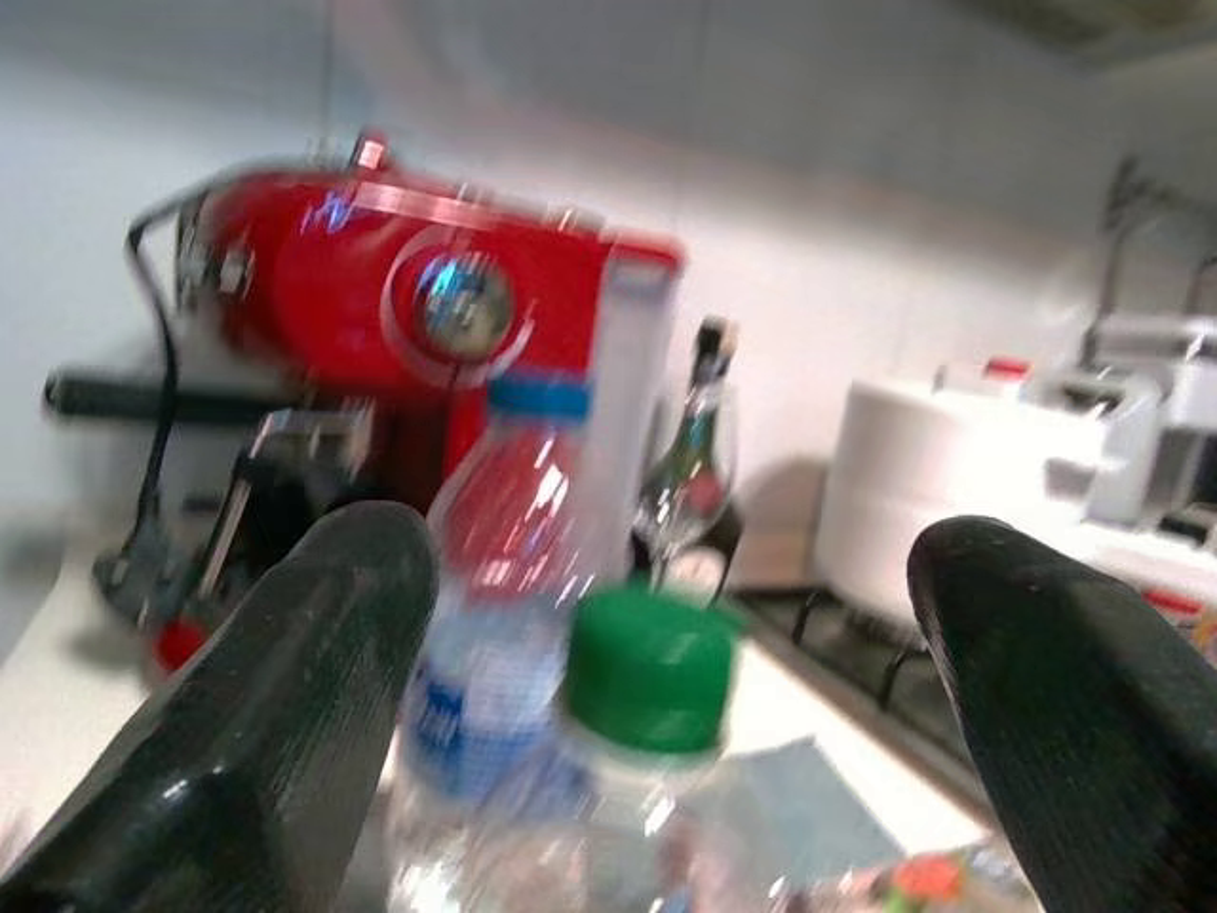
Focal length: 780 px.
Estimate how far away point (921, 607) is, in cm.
9.7
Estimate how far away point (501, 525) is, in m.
0.21
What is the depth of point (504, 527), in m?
0.21
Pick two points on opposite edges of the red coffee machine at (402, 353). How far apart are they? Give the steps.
Actual size ≈ 32.2 cm
Edges: (68, 414), (667, 306)
Apparent size = √((667 − 68)² + (414 − 306)²) = 609 px
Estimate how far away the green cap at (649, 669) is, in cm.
14.9
